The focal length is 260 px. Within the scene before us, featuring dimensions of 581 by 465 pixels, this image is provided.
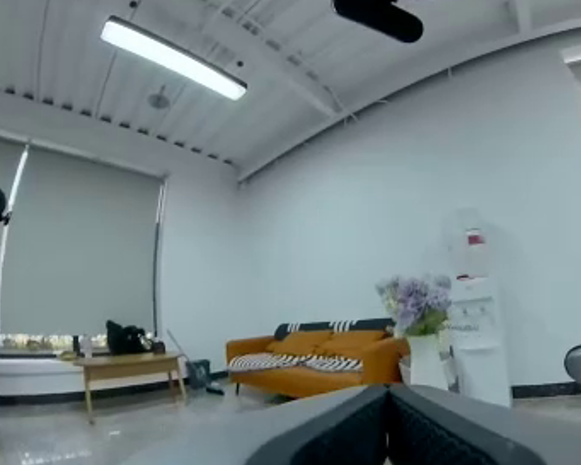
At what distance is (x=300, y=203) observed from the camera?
2503mm

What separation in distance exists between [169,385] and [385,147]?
2.768 meters

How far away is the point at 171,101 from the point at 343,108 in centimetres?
148.6

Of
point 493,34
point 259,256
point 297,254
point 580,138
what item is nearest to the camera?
point 580,138

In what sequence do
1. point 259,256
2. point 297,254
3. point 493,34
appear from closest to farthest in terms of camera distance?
1. point 493,34
2. point 297,254
3. point 259,256

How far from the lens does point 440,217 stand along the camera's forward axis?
154.1 cm

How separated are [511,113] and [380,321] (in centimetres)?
179.1

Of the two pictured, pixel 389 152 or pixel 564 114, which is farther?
pixel 389 152

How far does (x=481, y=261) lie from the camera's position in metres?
1.144

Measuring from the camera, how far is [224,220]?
9.833 ft

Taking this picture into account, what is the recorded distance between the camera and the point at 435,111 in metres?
1.687

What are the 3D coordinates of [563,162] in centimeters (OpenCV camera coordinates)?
(161.7, -50.5, 99.1)

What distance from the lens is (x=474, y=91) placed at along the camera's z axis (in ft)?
4.868

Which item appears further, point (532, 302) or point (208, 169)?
point (208, 169)

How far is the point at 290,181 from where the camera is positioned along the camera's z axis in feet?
8.728

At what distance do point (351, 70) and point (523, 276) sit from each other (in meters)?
2.013

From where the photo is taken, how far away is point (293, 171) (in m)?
2.654

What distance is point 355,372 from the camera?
1293 millimetres

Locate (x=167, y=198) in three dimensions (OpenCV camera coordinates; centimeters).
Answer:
(-122.4, -34.0, 265.8)

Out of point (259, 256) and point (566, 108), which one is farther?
point (259, 256)

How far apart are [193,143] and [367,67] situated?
6.081 feet

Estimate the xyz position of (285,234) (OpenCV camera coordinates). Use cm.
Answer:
(-5.2, 1.6, 257.9)

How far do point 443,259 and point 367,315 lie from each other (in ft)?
2.382
